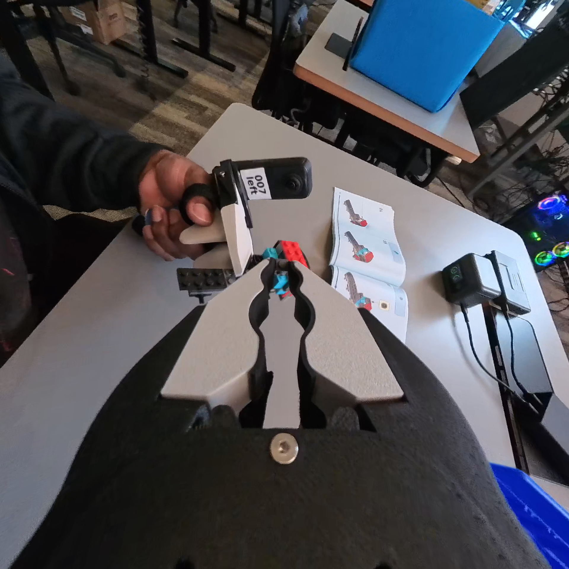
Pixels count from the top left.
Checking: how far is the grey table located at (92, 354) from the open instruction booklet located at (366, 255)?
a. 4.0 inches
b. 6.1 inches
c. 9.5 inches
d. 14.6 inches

d.

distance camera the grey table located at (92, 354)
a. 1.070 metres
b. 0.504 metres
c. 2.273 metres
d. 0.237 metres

d.

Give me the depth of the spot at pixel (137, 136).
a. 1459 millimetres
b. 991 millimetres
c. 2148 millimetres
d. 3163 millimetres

a.

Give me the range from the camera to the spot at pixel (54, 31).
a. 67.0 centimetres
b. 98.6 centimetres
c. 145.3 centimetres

c.

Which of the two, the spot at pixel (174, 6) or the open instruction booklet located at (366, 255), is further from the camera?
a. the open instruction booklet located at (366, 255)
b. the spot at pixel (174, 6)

b.

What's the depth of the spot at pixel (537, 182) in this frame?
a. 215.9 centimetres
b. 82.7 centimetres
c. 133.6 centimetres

a.

